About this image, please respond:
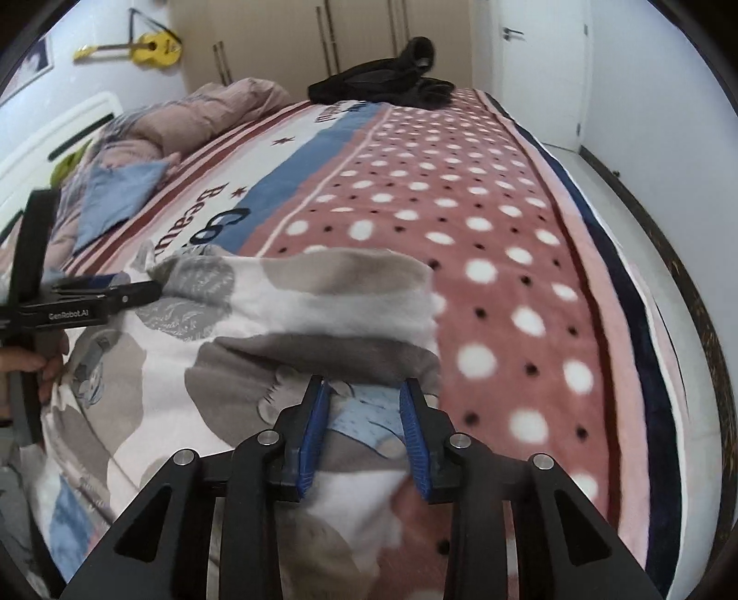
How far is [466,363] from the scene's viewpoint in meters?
0.13

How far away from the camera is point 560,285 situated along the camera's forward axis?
0.15m

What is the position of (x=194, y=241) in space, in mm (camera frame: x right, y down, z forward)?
(-185, -81, 268)

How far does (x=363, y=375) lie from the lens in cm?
12.1

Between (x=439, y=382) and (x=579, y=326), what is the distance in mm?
95

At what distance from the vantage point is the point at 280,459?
71 mm

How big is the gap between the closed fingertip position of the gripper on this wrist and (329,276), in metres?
0.06

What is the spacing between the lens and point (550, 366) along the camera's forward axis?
0.399 feet

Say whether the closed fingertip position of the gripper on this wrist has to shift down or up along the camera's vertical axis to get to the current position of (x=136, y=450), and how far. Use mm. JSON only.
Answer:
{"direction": "down", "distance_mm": 33}

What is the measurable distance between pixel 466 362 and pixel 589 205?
0.29 m

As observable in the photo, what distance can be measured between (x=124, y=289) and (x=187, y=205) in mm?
255

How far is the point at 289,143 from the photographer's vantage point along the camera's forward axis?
448 mm

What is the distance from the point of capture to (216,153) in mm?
557

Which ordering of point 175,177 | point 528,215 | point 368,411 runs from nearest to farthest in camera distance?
point 368,411 → point 528,215 → point 175,177

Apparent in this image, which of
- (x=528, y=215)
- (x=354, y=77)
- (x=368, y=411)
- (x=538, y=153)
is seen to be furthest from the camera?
(x=354, y=77)

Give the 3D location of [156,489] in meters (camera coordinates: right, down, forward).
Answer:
(-0.054, 0.046, 0.049)

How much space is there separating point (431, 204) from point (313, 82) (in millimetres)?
1858

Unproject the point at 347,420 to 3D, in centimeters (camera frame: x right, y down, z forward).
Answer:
(-0.6, 4.2, 10.9)

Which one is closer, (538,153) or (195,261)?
(195,261)

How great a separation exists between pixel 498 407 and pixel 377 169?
0.29 metres

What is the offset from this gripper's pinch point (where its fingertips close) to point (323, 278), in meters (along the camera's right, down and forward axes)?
(-0.019, -0.053, 0.001)

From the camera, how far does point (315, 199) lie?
0.27 meters

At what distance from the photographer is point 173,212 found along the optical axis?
35.8 cm

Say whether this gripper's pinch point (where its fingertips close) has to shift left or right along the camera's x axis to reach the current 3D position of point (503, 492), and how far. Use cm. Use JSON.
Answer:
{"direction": "right", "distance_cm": 3.8}

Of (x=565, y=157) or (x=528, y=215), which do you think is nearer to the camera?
(x=528, y=215)

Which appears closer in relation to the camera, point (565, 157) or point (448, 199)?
point (448, 199)

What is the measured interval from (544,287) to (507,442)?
10.2cm
